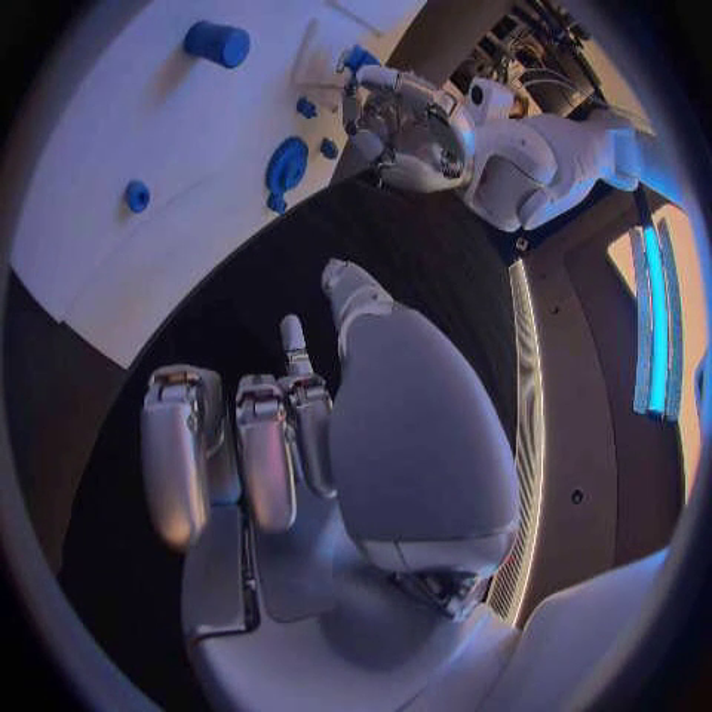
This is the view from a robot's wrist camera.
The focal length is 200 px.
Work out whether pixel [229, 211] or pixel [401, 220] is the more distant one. pixel [401, 220]
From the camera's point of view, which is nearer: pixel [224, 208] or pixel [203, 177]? pixel [203, 177]
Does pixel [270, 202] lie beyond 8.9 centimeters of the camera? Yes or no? yes
